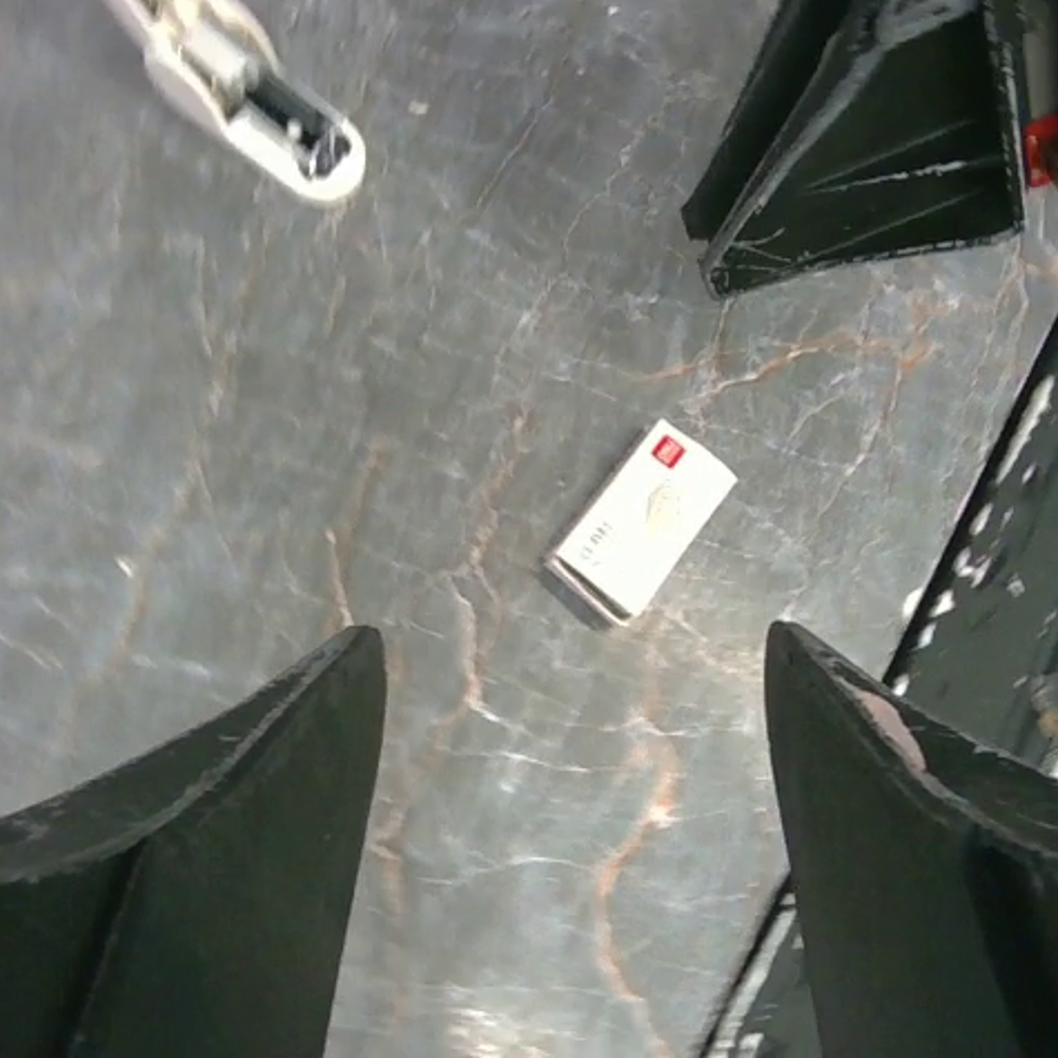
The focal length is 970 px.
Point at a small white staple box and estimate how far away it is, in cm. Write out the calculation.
Pixel: (618, 555)
Edge pixels: (583, 599), (701, 448)
Size in the image = √((701 - 583)² + (599 - 448)²) = 192 px
True size ≈ 5.8 cm
Distance from the camera = focal length × true size / size in the image = 970 × 5.8 / 192 = 29.3 cm
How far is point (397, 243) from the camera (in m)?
0.299
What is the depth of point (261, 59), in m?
0.283
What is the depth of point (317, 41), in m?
0.305
